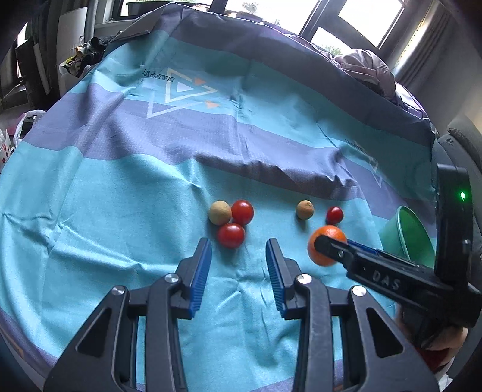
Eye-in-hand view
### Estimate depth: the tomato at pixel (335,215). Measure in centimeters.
25.9 cm.

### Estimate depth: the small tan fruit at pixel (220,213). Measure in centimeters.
19.4 cm.

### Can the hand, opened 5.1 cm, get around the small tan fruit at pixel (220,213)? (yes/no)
Yes.

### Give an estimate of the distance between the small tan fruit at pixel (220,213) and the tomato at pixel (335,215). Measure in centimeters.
17.9 cm.

